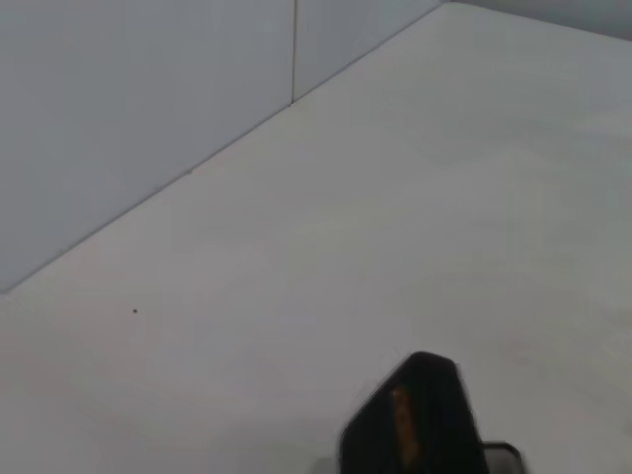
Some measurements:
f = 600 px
What's the camera-distance offset of point [628, 217] beyond point [41, 388] (centimetres)? Reply in plain English.
Roughly 13.7 centimeters farther from the camera.

Determine whether point [157, 171] is positioned at a distance of less than 20 centimeters from the camera. Return a boolean.
False

Under 20 centimeters from the camera, point [90, 291]? Return a boolean.
False

distance point [559, 144] and point [157, 171]
In centimetres, please. Reply in plain English.
My estimate is 33.3 centimeters.

